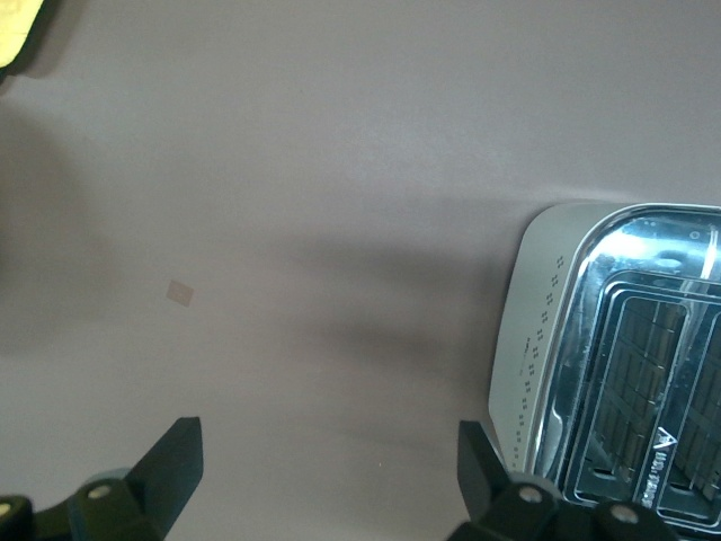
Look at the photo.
**For this image, determine the depth of pixel (308, 53). (in cm) No need to be exact. Number only.**
44

**For this image, determine the depth of pixel (425, 40). (in cm) No need to be exact. Number only.**
42

**For this image, determine the depth of pixel (190, 307). (in cm) No need to be exact. Number only.**
50

**For this image, determine the depth of pixel (402, 420). (in cm) No need to be exact. Number only.**
49

**For this image, determine the depth of pixel (447, 224). (in cm) No need to be exact. Number only.**
45

**For this image, determine the depth of pixel (199, 453). (in cm) No need to be exact. Number only.**
15

**If I'm looking through this camera, how far away is pixel (189, 475), in cm? No need to be exact. Number only.**
14

